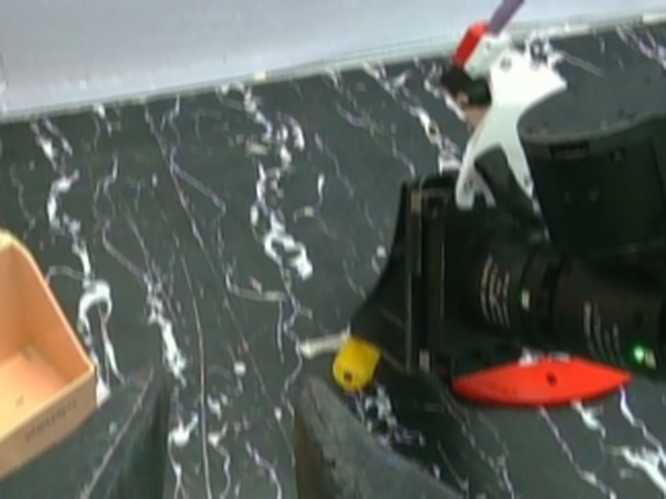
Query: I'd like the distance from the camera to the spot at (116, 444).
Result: approx. 4.0 inches
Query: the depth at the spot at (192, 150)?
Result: approx. 22.9 inches
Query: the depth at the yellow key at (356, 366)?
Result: approx. 18.1 inches
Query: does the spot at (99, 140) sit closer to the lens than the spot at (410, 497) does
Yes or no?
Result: no
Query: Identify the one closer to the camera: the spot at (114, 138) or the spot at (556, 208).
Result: the spot at (556, 208)
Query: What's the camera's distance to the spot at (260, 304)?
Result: approx. 19.6 inches
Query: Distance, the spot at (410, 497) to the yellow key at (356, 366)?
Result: approx. 14.7 inches
